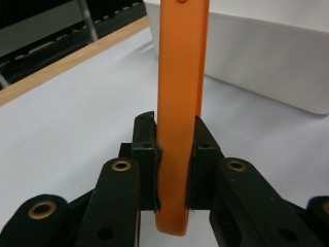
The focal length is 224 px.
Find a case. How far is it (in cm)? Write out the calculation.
Position in the image: (181, 77)
Edge pixels: (158, 115), (196, 117)
Apparent size = √((196 - 158)² + (117 - 115)²) = 38 px
Real size ≈ 1.3 cm
Distance = focal length × real size / apparent size = 224 × 1.3 / 38 = 7.7 cm
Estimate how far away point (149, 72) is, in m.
0.36
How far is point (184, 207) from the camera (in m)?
0.09
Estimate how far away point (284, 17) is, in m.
0.22
